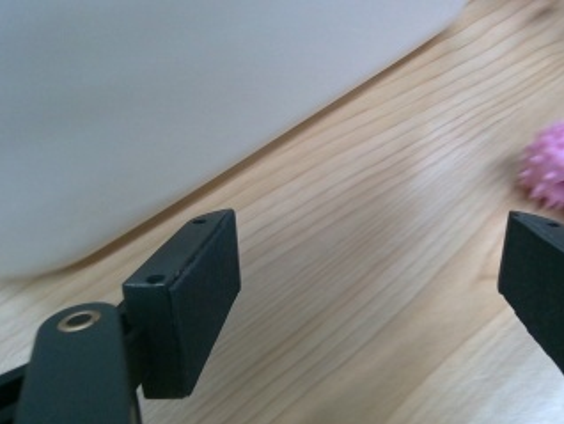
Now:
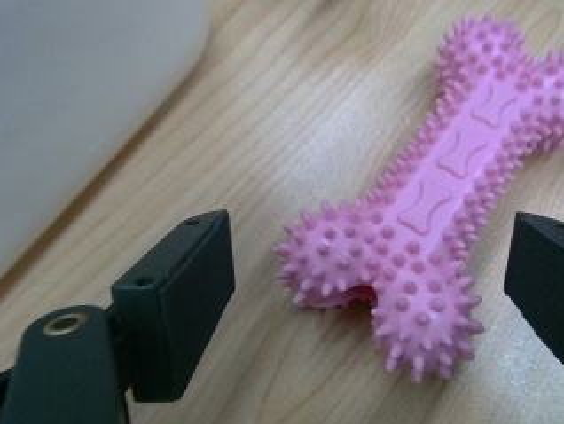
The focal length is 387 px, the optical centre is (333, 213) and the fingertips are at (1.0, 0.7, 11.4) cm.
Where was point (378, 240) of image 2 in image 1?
out of view
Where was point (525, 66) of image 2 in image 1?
out of view
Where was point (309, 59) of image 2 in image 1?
[524, 48]
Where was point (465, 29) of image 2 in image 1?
out of view
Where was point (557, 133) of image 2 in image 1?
out of view
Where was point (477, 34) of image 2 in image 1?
out of view
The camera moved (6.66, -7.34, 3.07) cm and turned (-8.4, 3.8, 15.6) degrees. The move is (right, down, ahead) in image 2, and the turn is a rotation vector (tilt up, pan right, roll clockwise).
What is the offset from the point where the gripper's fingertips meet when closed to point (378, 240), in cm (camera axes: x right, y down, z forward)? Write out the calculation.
In image 1: out of view, so can't triangulate
Estimated depth ≈ 10.2 cm
Right of the camera = (x − centre x) × depth / focal length = (378 − 333) × 10.2 / 387 = 1.2 cm
Down from the camera = (y − centre y) × depth / focal length = (240 − 213) × 10.2 / 387 = 0.7 cm
From the fingertips = (right, down, depth) − fingertips = (1.2, 0.7, 10.2) − (1.0, 0.7, 11.4) = (0.2, 0.0, -1.2) cm
Between the fingers? yes
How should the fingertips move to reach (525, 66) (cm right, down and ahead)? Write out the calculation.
In image 1: out of view, so can't triangulate
Estimated depth ≈ 11.9 cm
Right of the camera = (x − centre x) × depth / focal length = (525 − 333) × 11.9 / 387 = 5.9 cm
Down from the camera = (y − centre y) × depth / focal length = (66 − 213) × 11.9 / 387 = -4.5 cm
From the fingertips = (right, down, depth) − fingertips = (5.9, -4.5, 11.9) − (1.0, 0.7, 11.4) = (4.9, -5.2, 0.5) cm
Between the fingers? no
